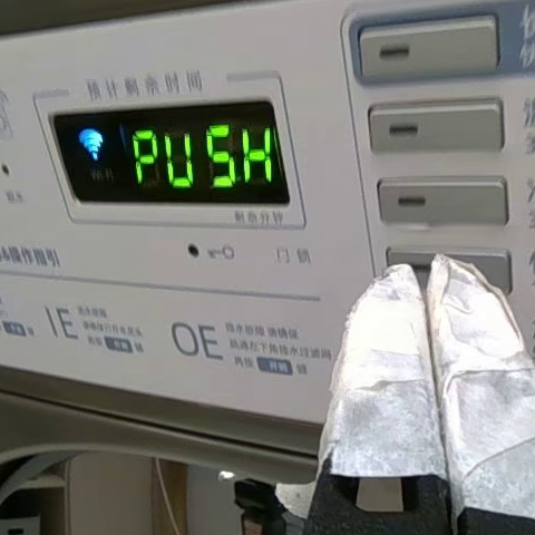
Q1. Holding which one near the lens would let the robot see less of the scene, the grey button at [437, 47] or the display?
A1. the display

Q2. Pushing the grey button at [437, 47] from its right side in the image, would it travel toward the edge or the middle of the photo?
A2. the middle

Q3. If a marble started at the grey button at [437, 47] and rolled straight toward the right edge of the photo, would it cross the photo's centre line?
A3. no

Q4. Which of the grey button at [437, 47] or the display would throw a shadow covering less area if both stood equally far from a single light?
A4. the grey button

Q5. Rotating the picture 90 degrees counterclockwise, which would sit farther right, the display or the grey button at [437, 47]?
A5. the display

Q6. If this photo were flipped upside down, would the grey button at [437, 47] appear below the display?
A6. yes

